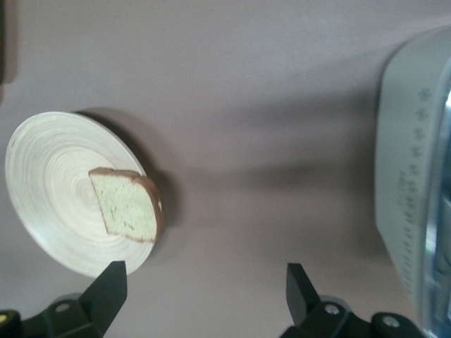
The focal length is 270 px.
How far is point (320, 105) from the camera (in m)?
0.338
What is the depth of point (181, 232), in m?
0.465
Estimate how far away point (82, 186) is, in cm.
48.2
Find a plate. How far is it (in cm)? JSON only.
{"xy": [53, 149], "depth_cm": 45.9}
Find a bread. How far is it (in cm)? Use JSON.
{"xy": [127, 195], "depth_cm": 40.4}
